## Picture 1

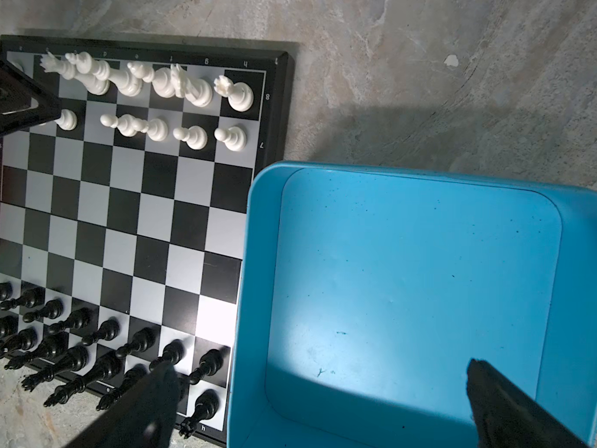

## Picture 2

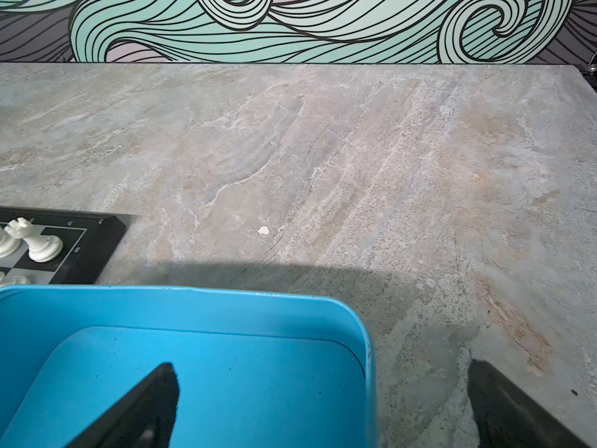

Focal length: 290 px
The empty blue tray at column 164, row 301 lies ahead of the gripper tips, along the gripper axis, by 4.5 centimetres.
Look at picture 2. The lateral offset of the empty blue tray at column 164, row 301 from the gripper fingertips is 7.3 centimetres left.
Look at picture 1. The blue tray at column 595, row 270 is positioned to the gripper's right.
